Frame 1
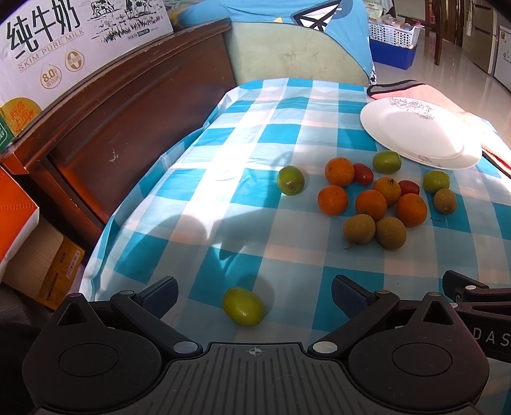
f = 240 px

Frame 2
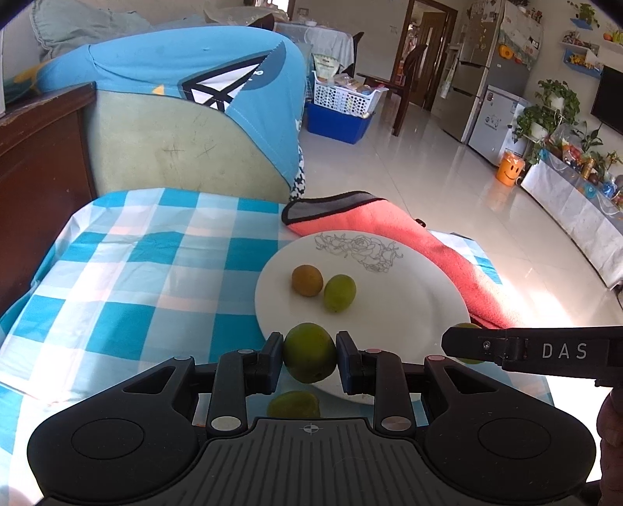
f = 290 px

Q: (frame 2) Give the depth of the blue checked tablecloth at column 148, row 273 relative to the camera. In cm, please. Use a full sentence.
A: The camera sees the blue checked tablecloth at column 148, row 273 at a depth of 26.2 cm.
